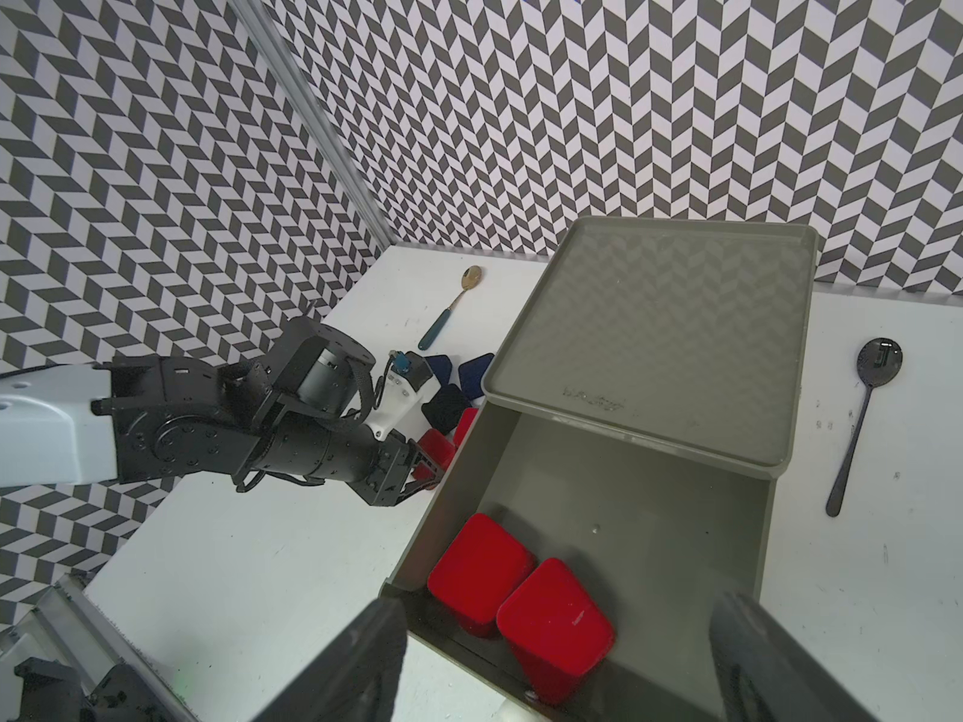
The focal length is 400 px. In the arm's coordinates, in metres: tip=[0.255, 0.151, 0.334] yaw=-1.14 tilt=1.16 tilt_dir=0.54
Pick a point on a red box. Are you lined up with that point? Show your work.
Red box: at (556, 630)
Where the gripper would land, going straight down: (613, 682)
Error right in the picture ≈ -0.028 m
Error up in the picture ≈ 0.022 m
Picture right, in the arm's axes = (cos(yaw), sin(yaw)) = (cos(-1.14), sin(-1.14)) = (0.418, -0.909)
Picture up, in the arm's axes = (-sin(yaw), cos(yaw)) = (0.909, 0.418)
Move = error right * picture right + error up * picture up = -0.028 * (0.418, -0.909) + 0.022 * (0.909, 0.418) = (0.008, 0.035) m
Goal = tip + move = (0.255, 0.151) + (0.008, 0.035) = (0.263, 0.186) m
Length of the move = sqrt(0.008^2 + 0.035^2) = 0.036 m
Lined up (within 0.02 m)? 0.036 >= 0.02, so no
